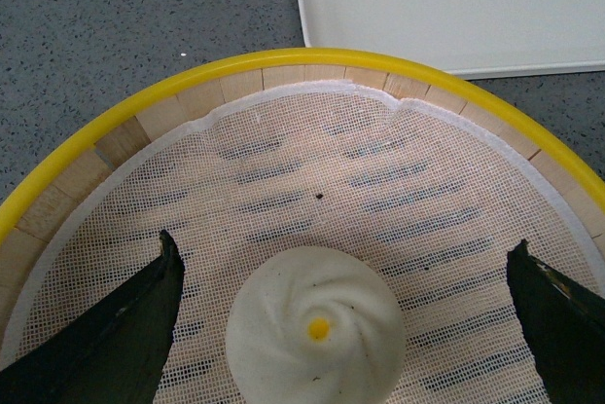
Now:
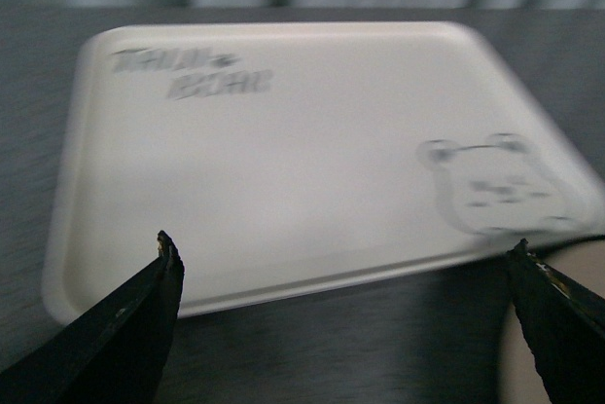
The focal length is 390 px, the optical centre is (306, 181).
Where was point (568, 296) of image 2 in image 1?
on the gripper
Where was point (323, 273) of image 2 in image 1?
[539, 63]
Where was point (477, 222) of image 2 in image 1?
out of view
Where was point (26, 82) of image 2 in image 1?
out of view
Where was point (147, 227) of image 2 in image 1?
[368, 16]
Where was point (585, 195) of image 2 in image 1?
out of view
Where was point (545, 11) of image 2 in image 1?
out of view
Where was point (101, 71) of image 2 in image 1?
out of view
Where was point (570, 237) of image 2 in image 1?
out of view
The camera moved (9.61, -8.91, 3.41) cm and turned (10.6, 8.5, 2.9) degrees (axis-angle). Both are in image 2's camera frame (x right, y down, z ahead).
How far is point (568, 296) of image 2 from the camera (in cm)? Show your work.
Match in image 1: it moves with the camera, so can't triangulate
Depth ≈ 8.0 cm
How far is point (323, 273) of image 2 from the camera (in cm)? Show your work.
Match in image 1: (539, 63)
Lens distortion: small
With the camera's turn undone = (539, 63) rotated by (-10.6, -8.5, -2.9) degrees = (456, 135)
Shift in y = 135 - 273 = -138 px
Pixels from centre = 135 - 181 = -46 px
Depth = (focal length · move down - pixels from centre · move ahead) / shift = (390 · (-8.91) - (-46) · 3.41) / (-138) = (-3474.9 - (-156.86)) / (-138) = -3318.04 / (-138) = 24.0 cm
